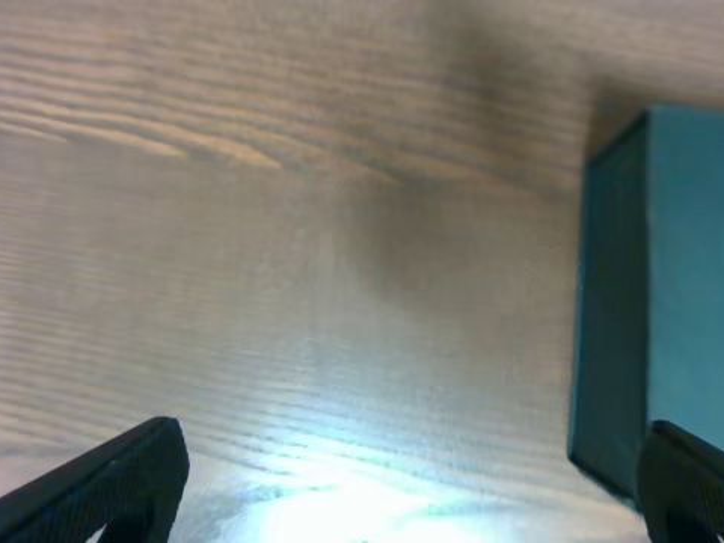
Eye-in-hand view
(1) depth from camera for pixel (264,481)
Solution: Roughly 28.5 centimeters
(2) depth from camera for pixel (42,112)
Solution: Roughly 32.3 centimeters
(3) depth from camera for pixel (634,147)
Solution: Roughly 22.2 centimeters
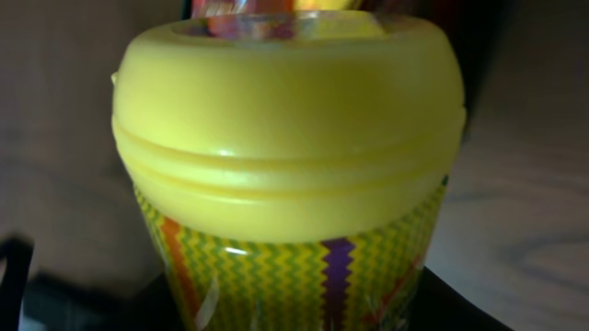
(4) depth from camera for pixel (486,202)
Solution: Roughly 22.1 centimeters
(5) depth from camera for pixel (75,222)
Solution: Roughly 38.1 centimeters
(6) depth from camera for pixel (516,122)
Solution: Roughly 21.0 centimeters
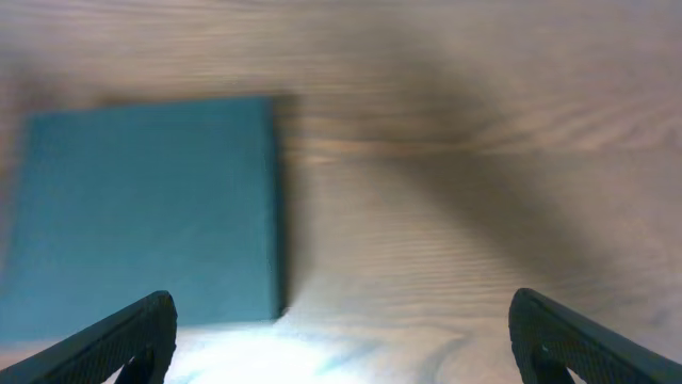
(7) depth from camera for pixel (137,345)
Solution: Roughly 8.0 centimeters
(8) depth from camera for pixel (510,229)
Solution: Roughly 35.0 centimeters
(9) depth from camera for pixel (574,120)
Solution: Roughly 37.8 centimeters
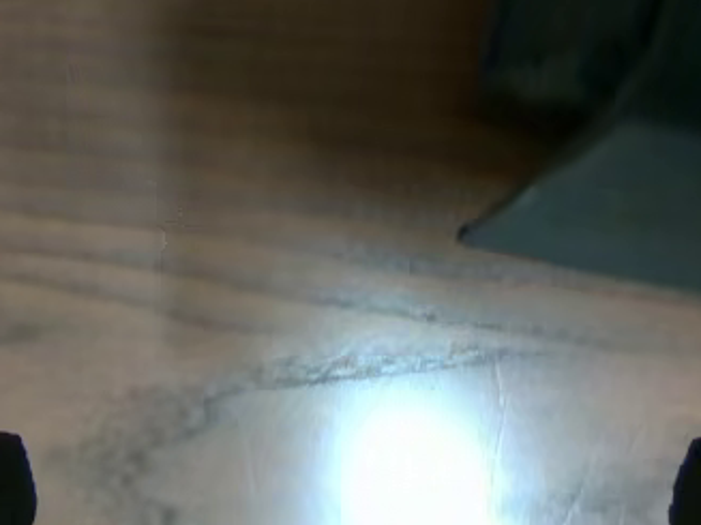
(10) depth from camera for pixel (449,446)
Solution: Roughly 14.9 centimeters
(11) depth from camera for pixel (543,369)
Solution: Roughly 14.3 centimeters
(12) depth from camera for pixel (230,43)
Solution: Roughly 13.2 centimeters
